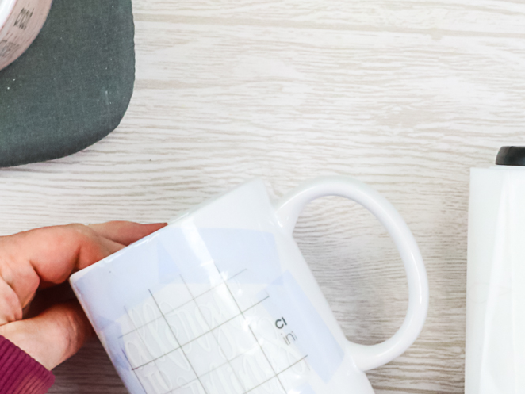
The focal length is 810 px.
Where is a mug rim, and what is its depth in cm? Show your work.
Position in the image: (169, 226)
Edge pixels: (68, 281), (258, 178)
Size in pixels = √((258 - 68)² + (281 - 178)²) = 216 px
Physical size ≈ 7.8 cm
Distance from the camera = focal length × physical size / size in pixels = 810 × 7.8 / 216 = 29.2 cm
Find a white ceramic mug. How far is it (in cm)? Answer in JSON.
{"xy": [239, 333], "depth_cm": 29.4}
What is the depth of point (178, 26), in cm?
37.1
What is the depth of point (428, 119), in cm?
37.1
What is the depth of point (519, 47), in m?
0.370
